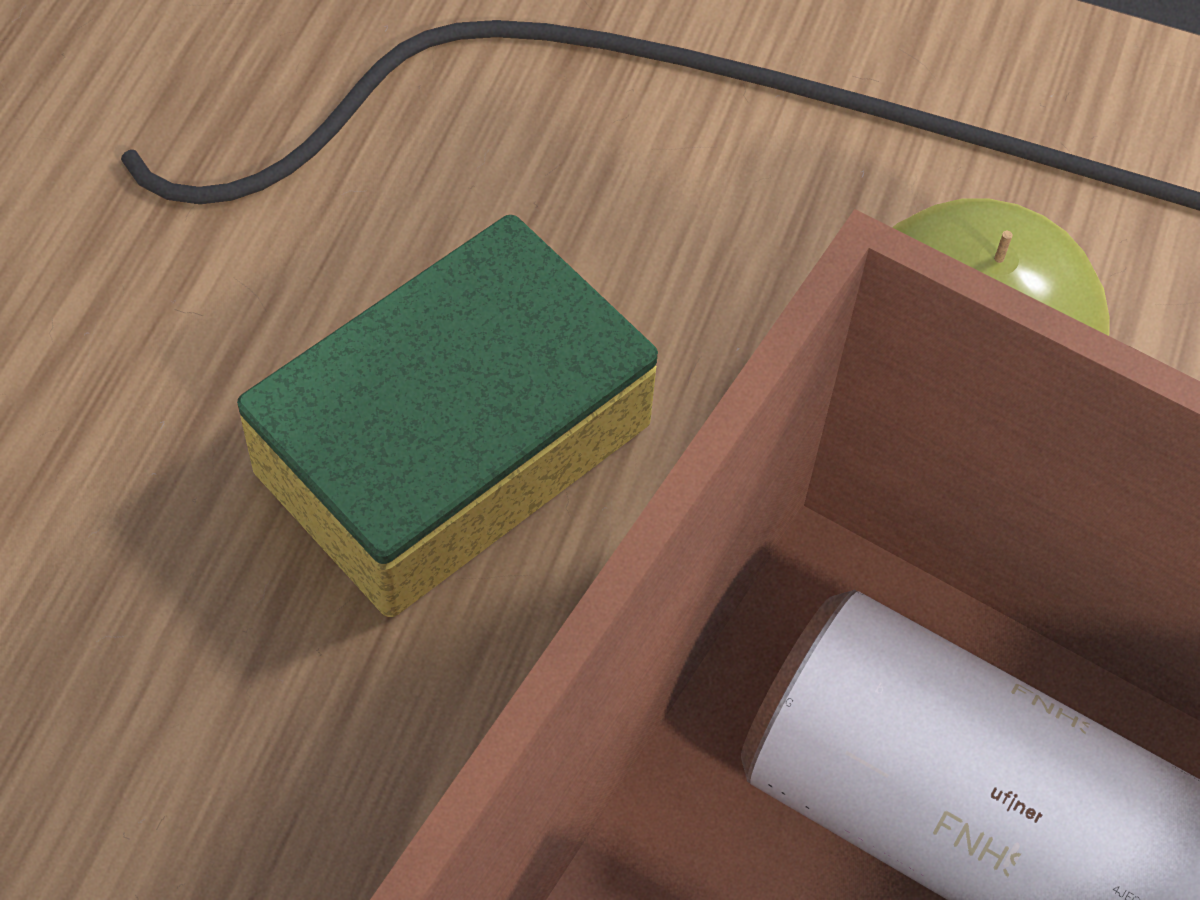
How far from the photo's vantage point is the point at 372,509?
494mm

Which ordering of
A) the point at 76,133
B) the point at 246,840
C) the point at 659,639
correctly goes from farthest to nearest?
the point at 76,133
the point at 246,840
the point at 659,639

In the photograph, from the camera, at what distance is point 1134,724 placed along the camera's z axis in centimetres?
50.8

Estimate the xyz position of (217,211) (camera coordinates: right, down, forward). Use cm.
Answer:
(-11.2, -7.0, 58.4)

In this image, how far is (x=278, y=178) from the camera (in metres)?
0.587

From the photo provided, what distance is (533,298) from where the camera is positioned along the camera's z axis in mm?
527

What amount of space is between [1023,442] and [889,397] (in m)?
0.035

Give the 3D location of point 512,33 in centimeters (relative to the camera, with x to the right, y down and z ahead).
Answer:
(-2.7, -12.9, 61.8)

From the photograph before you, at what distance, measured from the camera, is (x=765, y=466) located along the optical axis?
456 mm

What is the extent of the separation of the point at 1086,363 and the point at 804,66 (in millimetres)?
223

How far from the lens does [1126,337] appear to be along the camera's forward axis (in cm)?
57.3

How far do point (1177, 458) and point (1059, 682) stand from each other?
10.0 centimetres

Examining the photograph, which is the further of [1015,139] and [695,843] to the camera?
[1015,139]

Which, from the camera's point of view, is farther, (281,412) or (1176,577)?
(281,412)

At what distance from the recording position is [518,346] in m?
0.520

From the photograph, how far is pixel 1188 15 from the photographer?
57.73 inches

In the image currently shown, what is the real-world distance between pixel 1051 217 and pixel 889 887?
0.216 metres

